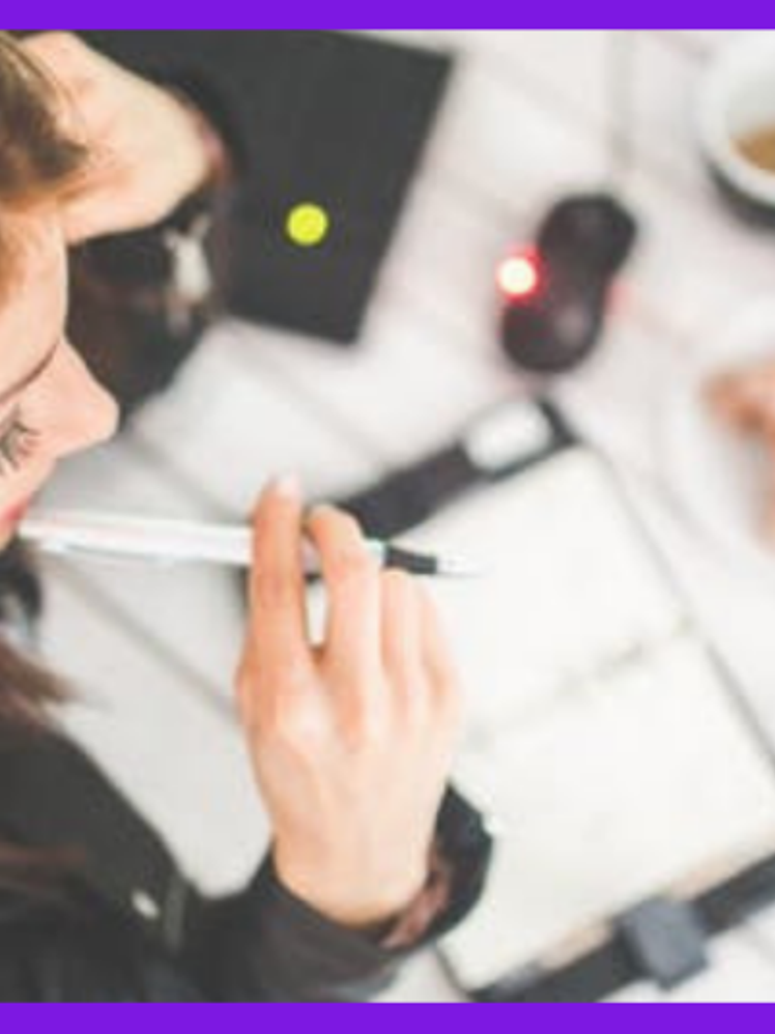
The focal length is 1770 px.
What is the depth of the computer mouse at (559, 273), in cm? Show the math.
Opposite edges: (596, 190), (528, 373)
Actual size ≈ 10.7 cm
Size in pixels = sqrt((596 - 528)^2 + (373 - 190)^2) = 195 px
Distance = focal length * actual size / size in pixels = 1770 * 10.7 / 195 = 97.1 cm
